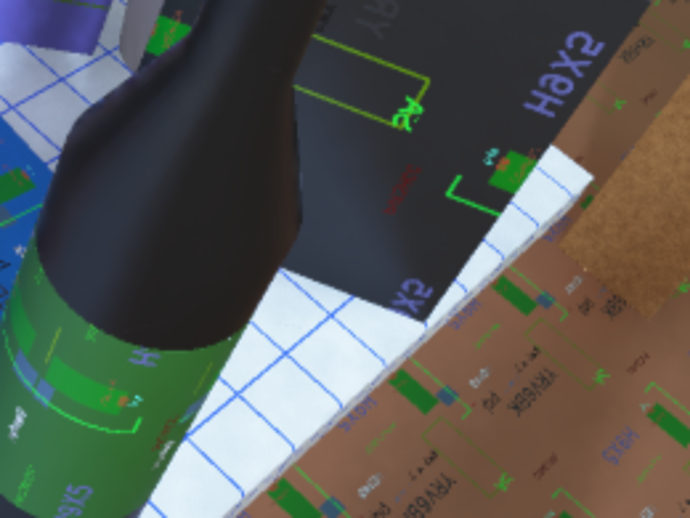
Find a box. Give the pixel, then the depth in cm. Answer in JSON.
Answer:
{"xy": [425, 33], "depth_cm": 60.3}

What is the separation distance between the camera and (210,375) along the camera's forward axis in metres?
0.493

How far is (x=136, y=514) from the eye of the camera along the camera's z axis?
56.1 centimetres

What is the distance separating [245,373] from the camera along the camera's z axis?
0.664 m

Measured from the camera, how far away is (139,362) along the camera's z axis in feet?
1.528
